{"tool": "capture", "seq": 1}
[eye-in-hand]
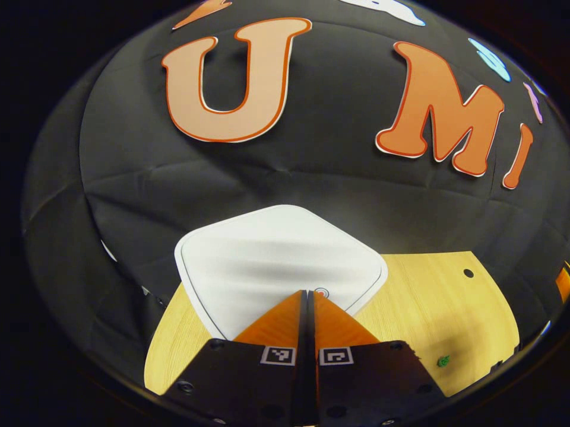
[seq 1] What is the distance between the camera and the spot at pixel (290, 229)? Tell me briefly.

It's about 268 millimeters away.

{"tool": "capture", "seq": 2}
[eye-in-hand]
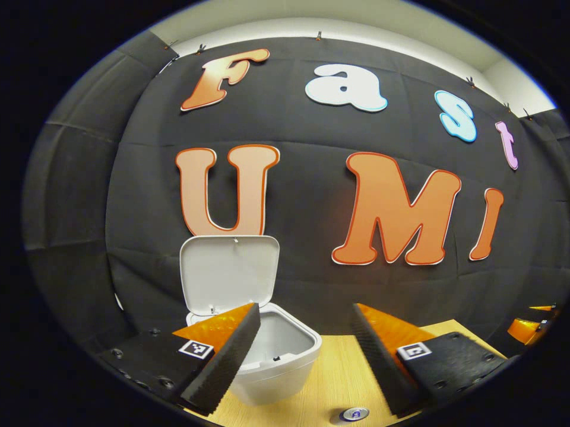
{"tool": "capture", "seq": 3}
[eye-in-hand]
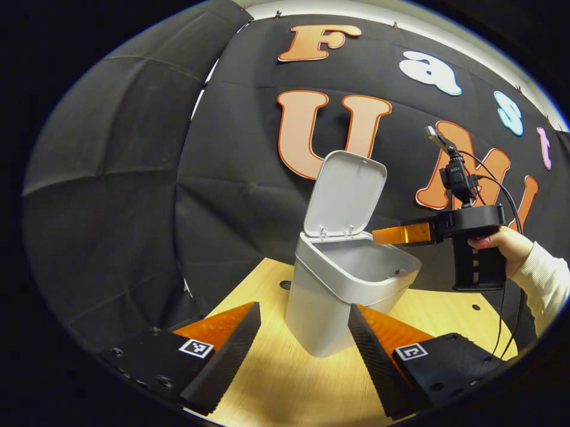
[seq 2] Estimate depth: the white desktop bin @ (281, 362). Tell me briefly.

Depth: 208 millimeters.

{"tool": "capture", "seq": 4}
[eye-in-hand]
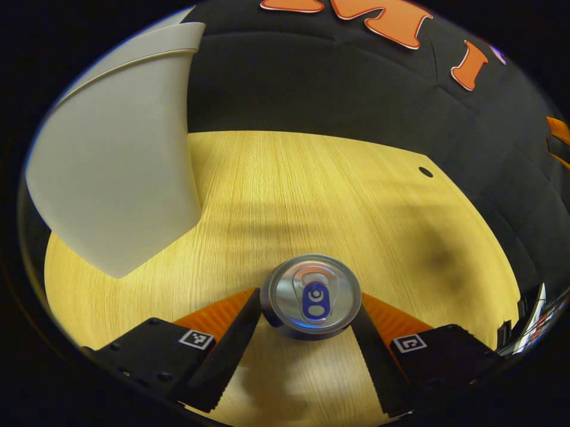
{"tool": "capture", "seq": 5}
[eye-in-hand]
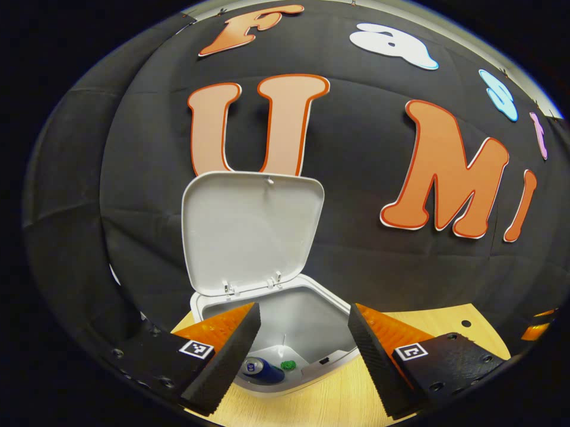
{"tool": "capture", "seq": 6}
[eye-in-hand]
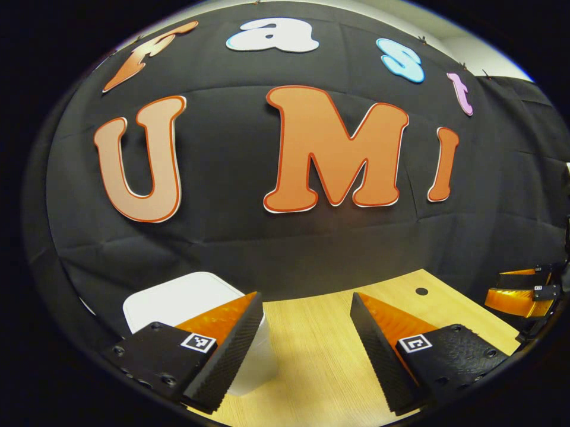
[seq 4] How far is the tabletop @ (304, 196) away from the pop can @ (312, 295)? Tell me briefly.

~243 millimeters

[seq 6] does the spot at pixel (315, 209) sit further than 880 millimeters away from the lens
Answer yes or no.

no

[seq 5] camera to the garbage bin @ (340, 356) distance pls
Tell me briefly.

That's 157 millimeters.

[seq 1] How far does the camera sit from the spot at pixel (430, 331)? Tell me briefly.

297 millimeters or so.

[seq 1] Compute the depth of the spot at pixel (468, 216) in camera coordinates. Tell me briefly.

About 410 millimeters.

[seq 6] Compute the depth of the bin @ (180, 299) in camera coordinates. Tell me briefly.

I'd say 254 millimeters.

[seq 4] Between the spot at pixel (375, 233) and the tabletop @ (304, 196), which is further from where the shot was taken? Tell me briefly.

The tabletop @ (304, 196), by depth.

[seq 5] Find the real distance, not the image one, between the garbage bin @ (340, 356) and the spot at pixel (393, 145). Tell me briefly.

Estimated: 395 millimeters.

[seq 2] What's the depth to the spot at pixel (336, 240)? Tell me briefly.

Depth: 450 millimeters.

